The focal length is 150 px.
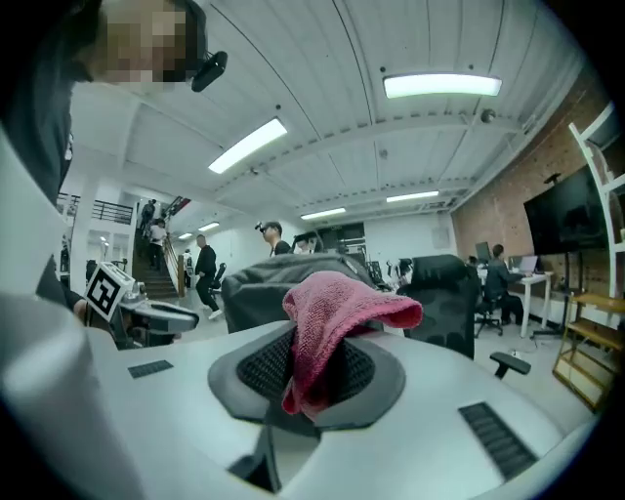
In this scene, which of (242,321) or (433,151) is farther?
(433,151)

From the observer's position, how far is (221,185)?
9.238 feet

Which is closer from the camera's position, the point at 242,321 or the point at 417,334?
the point at 242,321

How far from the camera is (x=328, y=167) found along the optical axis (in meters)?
2.59

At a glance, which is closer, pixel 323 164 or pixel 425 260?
pixel 425 260

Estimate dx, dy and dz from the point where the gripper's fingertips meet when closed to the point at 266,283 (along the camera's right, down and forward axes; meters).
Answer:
(-0.063, 0.006, 0.130)

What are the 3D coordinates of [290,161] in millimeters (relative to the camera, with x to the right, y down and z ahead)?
(-279, -1343, 2104)

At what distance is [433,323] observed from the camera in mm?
609

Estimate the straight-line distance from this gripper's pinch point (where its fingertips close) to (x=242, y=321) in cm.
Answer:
18.2

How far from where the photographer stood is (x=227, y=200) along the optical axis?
138.68 inches

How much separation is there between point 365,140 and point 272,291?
2234mm

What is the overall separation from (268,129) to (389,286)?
2.28 meters

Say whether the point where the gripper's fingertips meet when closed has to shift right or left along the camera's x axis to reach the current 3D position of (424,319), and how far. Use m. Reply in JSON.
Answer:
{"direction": "right", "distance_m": 0.629}

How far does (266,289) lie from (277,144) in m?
2.40

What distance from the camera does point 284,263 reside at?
0.30 metres

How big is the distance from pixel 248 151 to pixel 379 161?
2236mm

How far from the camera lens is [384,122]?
1490mm

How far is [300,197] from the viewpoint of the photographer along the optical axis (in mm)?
3810

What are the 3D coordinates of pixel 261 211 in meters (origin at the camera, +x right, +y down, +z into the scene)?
(-1.368, -1.062, 4.118)

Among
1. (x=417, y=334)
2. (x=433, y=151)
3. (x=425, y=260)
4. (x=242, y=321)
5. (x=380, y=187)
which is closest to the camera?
(x=242, y=321)

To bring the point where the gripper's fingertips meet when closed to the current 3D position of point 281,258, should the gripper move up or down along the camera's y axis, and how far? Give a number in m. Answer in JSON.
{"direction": "up", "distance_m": 0.031}

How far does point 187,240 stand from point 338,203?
6.05m

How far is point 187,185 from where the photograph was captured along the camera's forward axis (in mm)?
2522

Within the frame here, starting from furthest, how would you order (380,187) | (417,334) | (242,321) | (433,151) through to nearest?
(380,187)
(433,151)
(417,334)
(242,321)

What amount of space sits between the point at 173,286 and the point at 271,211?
13.511 ft

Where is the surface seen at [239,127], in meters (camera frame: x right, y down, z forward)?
(-0.902, -1.586, 1.526)

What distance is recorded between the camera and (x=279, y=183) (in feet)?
9.95
